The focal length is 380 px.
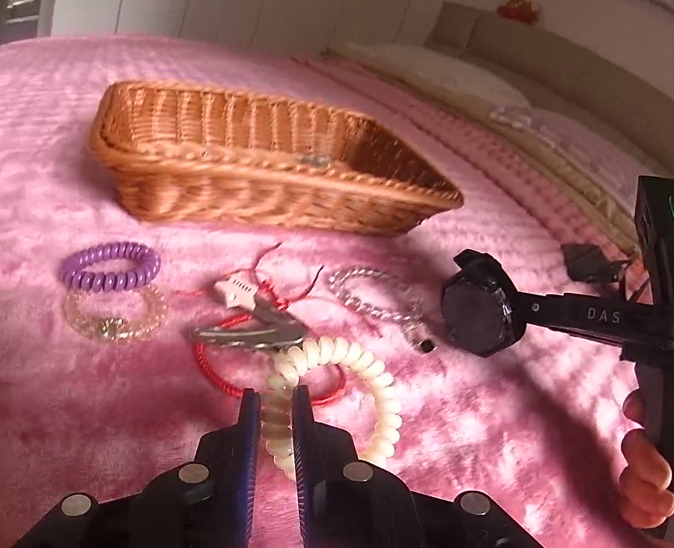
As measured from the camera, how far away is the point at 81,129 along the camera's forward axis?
0.306 metres

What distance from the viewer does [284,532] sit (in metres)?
0.115

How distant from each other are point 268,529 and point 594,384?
12.72 inches

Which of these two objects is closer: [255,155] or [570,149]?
[255,155]

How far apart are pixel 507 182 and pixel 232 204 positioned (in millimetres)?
688

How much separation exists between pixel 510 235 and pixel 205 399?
18.71 inches

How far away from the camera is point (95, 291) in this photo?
6.56 inches

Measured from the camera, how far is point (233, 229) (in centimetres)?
25.6

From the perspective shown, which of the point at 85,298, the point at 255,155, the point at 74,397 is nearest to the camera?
the point at 74,397

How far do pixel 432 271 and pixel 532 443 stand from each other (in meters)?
0.163

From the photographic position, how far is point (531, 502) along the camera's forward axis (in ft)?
0.536

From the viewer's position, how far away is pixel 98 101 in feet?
1.253

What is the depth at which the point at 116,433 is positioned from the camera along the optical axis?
11.7 centimetres

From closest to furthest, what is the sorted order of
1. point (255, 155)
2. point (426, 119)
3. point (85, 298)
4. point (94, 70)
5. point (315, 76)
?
point (85, 298)
point (255, 155)
point (94, 70)
point (426, 119)
point (315, 76)

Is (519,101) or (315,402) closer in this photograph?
(315,402)

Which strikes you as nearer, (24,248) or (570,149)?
(24,248)

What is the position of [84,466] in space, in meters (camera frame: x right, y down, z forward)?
(-0.089, 0.069, 0.101)

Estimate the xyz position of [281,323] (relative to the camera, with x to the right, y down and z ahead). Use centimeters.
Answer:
(-2.9, 2.6, 19.7)

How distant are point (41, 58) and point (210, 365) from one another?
0.875 metres

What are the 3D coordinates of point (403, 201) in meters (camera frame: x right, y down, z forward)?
(0.050, -0.054, 0.277)

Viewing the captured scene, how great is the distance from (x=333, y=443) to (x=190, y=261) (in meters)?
0.161

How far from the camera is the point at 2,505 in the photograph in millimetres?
73

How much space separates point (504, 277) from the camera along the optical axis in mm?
226
